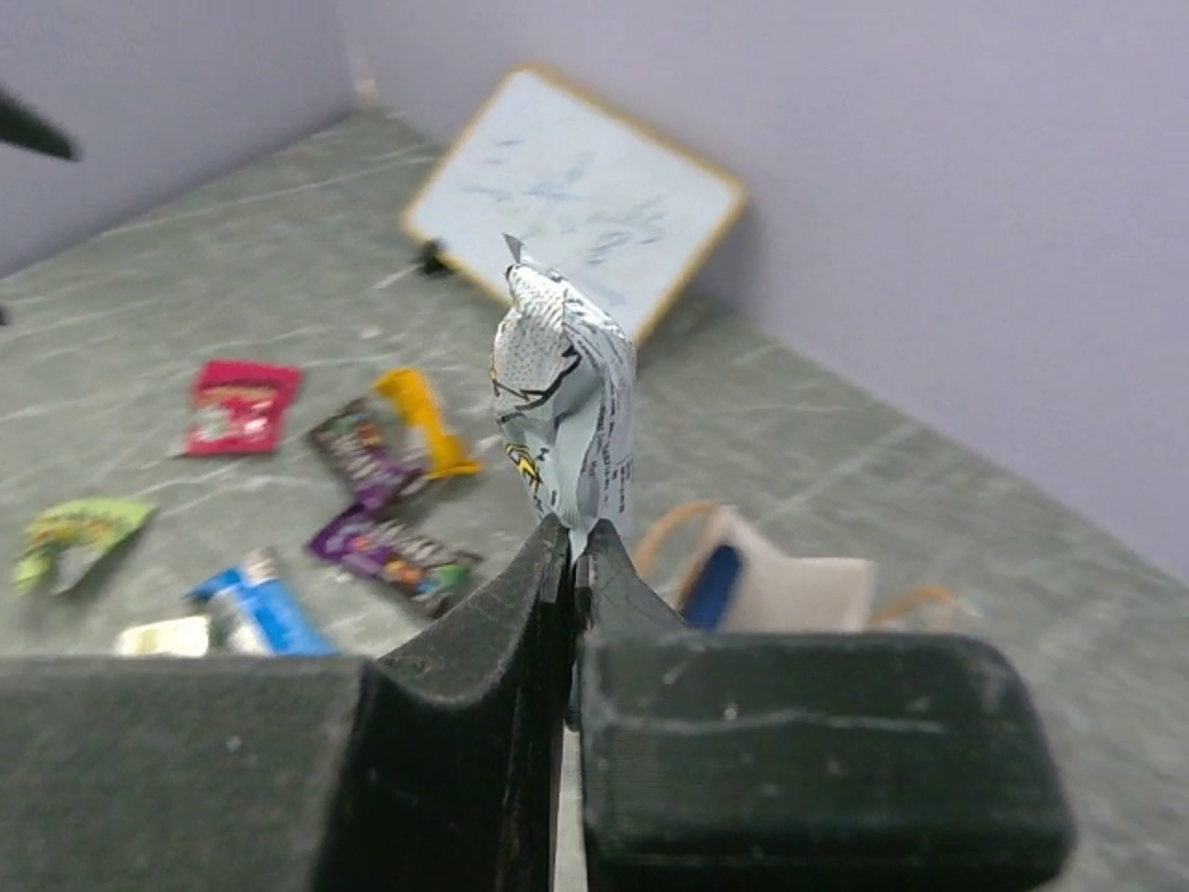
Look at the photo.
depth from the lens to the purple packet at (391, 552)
54.3 cm
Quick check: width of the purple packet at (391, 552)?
4.7 cm
